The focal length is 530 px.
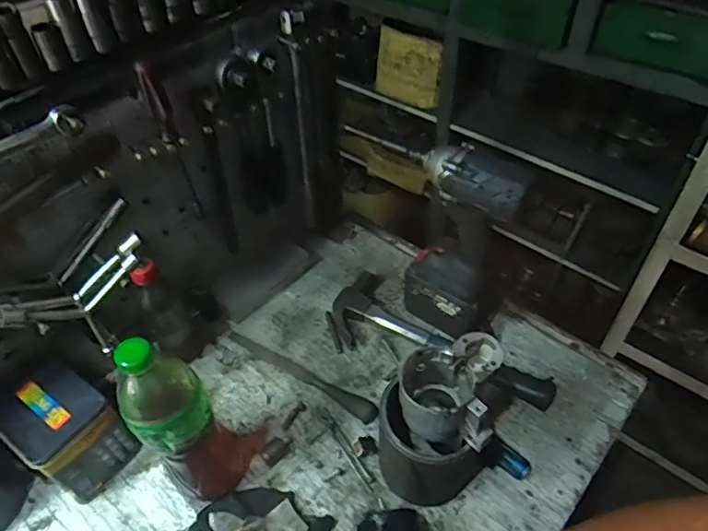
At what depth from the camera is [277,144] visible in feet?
2.504

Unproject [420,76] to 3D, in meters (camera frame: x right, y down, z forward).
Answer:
(0.195, -0.554, 1.538)

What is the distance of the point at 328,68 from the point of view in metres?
0.768

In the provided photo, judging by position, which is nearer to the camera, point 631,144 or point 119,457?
point 119,457

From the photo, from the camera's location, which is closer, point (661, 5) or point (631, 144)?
point (661, 5)

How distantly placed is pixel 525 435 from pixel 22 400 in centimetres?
61.1

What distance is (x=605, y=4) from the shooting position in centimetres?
111.9

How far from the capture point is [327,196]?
92.4 cm

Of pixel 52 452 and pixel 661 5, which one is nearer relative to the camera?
pixel 52 452

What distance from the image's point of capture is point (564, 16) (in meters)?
1.159

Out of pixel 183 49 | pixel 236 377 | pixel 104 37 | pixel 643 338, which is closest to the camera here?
pixel 104 37

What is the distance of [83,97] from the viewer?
54.4 centimetres

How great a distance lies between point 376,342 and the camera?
77.6 cm

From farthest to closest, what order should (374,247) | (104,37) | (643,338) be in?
(643,338) > (374,247) > (104,37)

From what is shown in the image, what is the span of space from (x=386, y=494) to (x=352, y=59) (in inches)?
59.12

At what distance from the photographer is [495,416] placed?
0.697 metres

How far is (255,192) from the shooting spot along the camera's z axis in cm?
78.2

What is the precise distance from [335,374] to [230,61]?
432mm

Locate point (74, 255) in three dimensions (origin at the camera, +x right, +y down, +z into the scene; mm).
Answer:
(-310, -11, 584)

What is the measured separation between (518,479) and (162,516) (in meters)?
0.428

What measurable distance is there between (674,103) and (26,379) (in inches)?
52.33

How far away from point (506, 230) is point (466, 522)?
1.196m

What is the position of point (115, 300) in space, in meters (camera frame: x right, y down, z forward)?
(-0.316, 0.047, 0.699)
